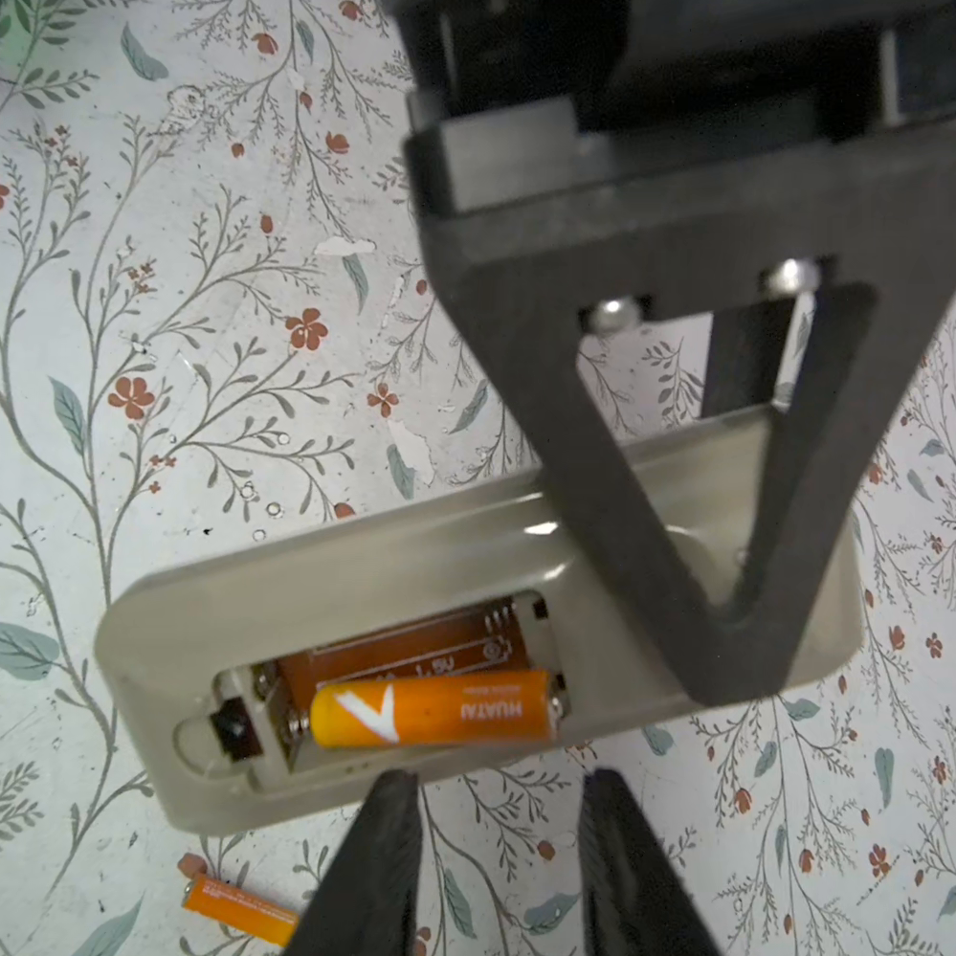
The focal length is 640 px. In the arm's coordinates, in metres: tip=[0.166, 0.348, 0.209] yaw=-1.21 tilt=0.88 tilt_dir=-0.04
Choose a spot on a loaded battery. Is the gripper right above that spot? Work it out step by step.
Loaded battery: pixel (434, 707)
Spot straight below the gripper: (445, 786)
Offset right in the image ≈ -0.006 m
Offset up in the image ≈ 0.012 m
Image right, in the arm's axes = (cos(yaw), sin(yaw)) = (cos(-1.21), sin(-1.21)) = (0.353, -0.936)
Image up, in the arm's axes = (-sin(yaw), cos(yaw)) = (0.936, 0.353)
Move = offset right * image right + offset up * image up = -0.006 * (0.353, -0.936) + 0.012 * (0.936, 0.353) = (0.009, 0.010) m
Goal = tip + move = (0.166, 0.348) + (0.009, 0.010) = (0.175, 0.358) m
Distance to move = sqrt(0.009^2 + 0.010^2) = 0.013 m
Lined up (within 0.02 m)? 0.013 < 0.02, so yes
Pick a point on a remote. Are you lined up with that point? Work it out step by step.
Remote: pixel (385, 569)
Spot straight below the gripper: (445, 786)
Offset right in the image ≈ -0.017 m
Offset up in the image ≈ 0.032 m
Image right, in the arm's axes = (cos(yaw), sin(yaw)) = (cos(-1.21), sin(-1.21)) = (0.353, -0.936)
Image up, in the arm's axes = (-sin(yaw), cos(yaw)) = (0.936, 0.353)
Move = offset right * image right + offset up * image up = -0.017 * (0.353, -0.936) + 0.032 * (0.936, 0.353) = (0.024, 0.027) m
Goal = tip + move = (0.166, 0.348) + (0.024, 0.027) = (0.190, 0.375) m
Distance to move = sqrt(0.024^2 + 0.027^2) = 0.036 m
Lined up (within 0.02 m)? 0.036 >= 0.02, so no
